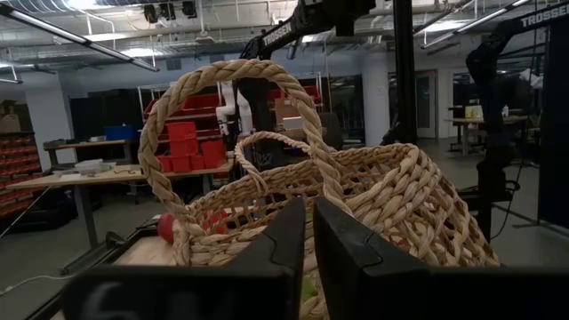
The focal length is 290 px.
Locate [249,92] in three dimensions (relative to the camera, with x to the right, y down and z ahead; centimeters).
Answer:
(-10.0, -18.8, 77.3)

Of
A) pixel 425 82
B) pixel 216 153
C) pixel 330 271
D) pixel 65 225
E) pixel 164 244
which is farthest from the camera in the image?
pixel 425 82

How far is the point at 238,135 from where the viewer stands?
2.27 m

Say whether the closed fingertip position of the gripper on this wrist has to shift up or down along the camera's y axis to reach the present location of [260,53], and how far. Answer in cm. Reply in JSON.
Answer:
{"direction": "up", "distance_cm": 29.4}

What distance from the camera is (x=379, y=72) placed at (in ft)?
15.03

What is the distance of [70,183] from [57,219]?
162.9 cm

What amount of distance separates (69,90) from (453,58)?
6.27 metres

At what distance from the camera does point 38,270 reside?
2.36 meters

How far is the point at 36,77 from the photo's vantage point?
4.47 meters

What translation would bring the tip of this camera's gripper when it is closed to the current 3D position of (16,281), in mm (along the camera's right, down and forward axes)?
(-2117, 904, 2117)

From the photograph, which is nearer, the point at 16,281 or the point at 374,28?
the point at 16,281

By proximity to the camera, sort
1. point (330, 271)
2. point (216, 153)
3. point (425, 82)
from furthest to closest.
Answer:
point (425, 82), point (216, 153), point (330, 271)

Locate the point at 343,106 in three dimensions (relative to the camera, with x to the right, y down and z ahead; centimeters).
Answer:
(90.8, -90.4, 459.5)

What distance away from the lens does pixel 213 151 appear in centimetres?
217.8

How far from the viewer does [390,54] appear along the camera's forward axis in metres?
4.58

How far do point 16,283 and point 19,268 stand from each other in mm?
326

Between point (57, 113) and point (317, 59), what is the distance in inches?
165.46

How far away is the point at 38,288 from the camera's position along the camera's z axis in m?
2.12

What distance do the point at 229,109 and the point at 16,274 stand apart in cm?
221.4

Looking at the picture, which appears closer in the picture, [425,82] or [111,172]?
[111,172]

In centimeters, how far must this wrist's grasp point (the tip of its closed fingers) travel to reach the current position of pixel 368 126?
472.7

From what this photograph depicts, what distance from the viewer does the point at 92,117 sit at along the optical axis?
4288mm

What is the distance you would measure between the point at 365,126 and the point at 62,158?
453.1cm

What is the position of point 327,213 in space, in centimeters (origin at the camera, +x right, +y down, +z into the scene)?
(1.3, 1.6, 8.8)

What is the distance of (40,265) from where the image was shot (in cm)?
244.7

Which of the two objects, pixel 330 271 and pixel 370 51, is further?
pixel 370 51

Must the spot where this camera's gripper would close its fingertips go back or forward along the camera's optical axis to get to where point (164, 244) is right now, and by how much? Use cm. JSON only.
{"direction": "forward", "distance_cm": 59.3}
